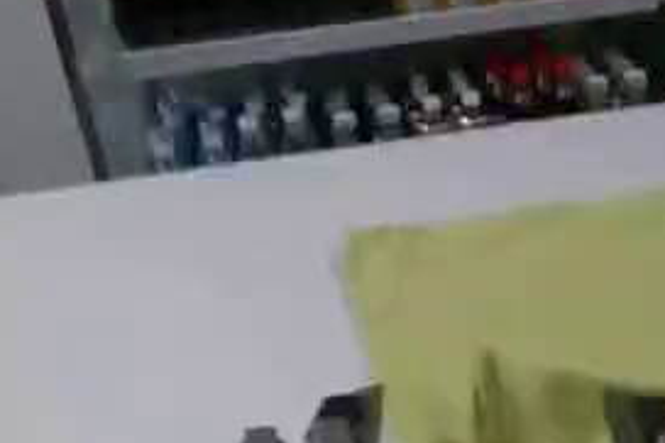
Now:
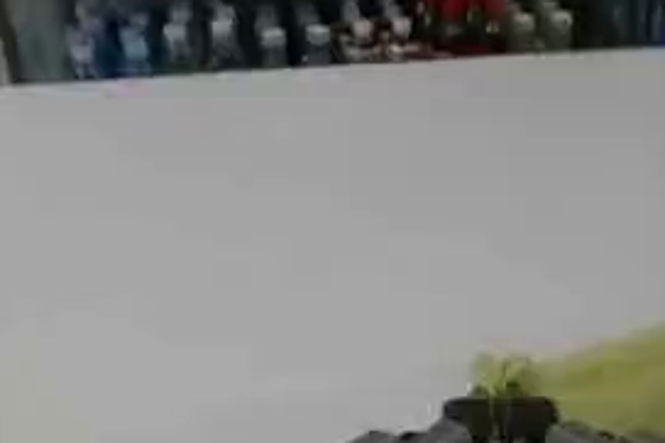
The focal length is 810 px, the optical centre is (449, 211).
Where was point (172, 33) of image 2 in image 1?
[246, 123]
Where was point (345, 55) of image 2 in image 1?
[416, 131]
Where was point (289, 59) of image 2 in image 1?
[360, 139]
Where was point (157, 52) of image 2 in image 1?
[234, 142]
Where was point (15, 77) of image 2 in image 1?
[99, 175]
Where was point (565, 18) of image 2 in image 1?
[639, 76]
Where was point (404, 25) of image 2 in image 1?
[474, 97]
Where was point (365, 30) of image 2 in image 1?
[435, 105]
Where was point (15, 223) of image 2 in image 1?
[43, 328]
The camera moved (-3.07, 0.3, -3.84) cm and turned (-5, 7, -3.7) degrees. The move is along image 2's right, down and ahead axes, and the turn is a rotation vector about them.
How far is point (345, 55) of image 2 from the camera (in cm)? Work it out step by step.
Match in image 1: (416, 131)
Lens distortion: small
Corrected for the turn = (416, 131) rotated by (5, -7, 3.7) degrees = (323, 52)
Parallax in x = 323 - 345 = -22 px
Pixels from centre = 323 - 449 = -126 px
Depth = (focal length · move right - pixels from centre · move ahead) / parallax = (810 · (-3.07) - (-126) · (-3.84)) / (-22) = (-2486.7 - 483.84) / (-22) = -2970.54 / (-22) = 135.0 cm
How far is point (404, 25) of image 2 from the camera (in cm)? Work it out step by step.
Match in image 1: (474, 97)
Lens distortion: small
Corrected for the turn = (474, 97) rotated by (5, -7, 3.7) degrees = (384, 22)
Parallax in x = 384 - 404 = -20 px
Pixels from centre = 384 - 449 = -65 px
Depth = (focal length · move right - pixels from centre · move ahead) / parallax = (810 · (-3.07) - (-65) · (-3.84)) / (-20) = (-2486.7 - 249.6) / (-20) = -2736.3 / (-20) = 136.8 cm
